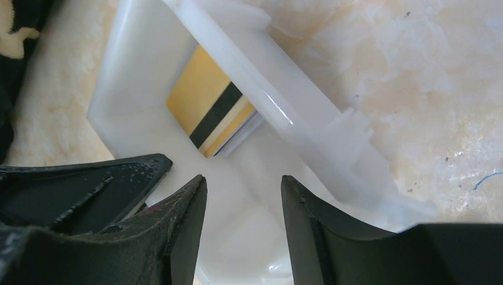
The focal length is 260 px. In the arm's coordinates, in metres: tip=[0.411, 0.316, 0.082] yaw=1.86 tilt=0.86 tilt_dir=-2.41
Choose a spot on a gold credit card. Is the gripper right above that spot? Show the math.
Gold credit card: pixel (210, 108)
Where the gripper would land: (280, 162)
Gap right in the image ~ -0.036 m
Gap up in the image ~ 0.042 m
Image right, in the arm's axes = (cos(yaw), sin(yaw)) = (cos(1.86), sin(1.86)) = (-0.285, 0.958)
Image up, in the arm's axes = (-sin(yaw), cos(yaw)) = (-0.958, -0.285)
Move = gap right * image right + gap up * image up = -0.036 * (-0.285, 0.958) + 0.042 * (-0.958, -0.285) = (-0.030, -0.046) m
Target = tip + move = (0.411, 0.316) + (-0.030, -0.046) = (0.381, 0.270) m
Length of the move = sqrt((-0.030)**2 + (-0.046)**2) = 0.055 m
Lined up (within 0.02 m)? 0.055 >= 0.02, so no
